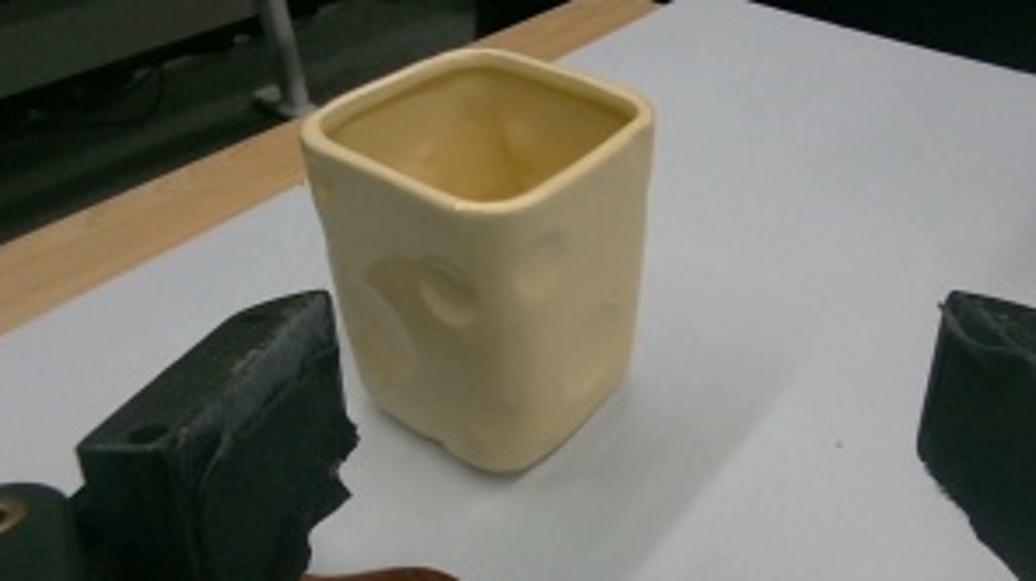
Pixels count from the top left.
- If I'm looking through this camera, how far away is the cup, in metres? No need to be exact.
- It's 0.27m away.
- Check whether the width of the cup is under 0.2m. Answer yes or no.
- Yes
- How much length does the cup have, in metres? No need to be exact.
- Roughly 0.13m.
